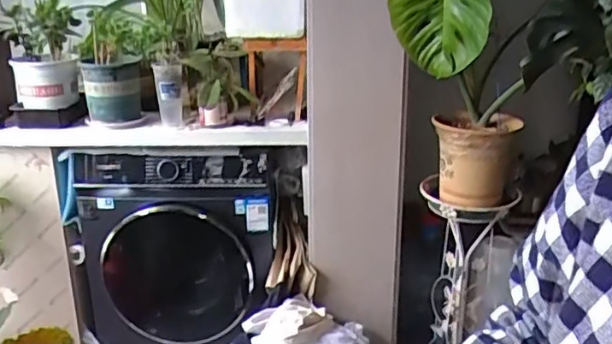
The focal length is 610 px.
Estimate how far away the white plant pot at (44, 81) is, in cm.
175.4
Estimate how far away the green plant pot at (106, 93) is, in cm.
175.0
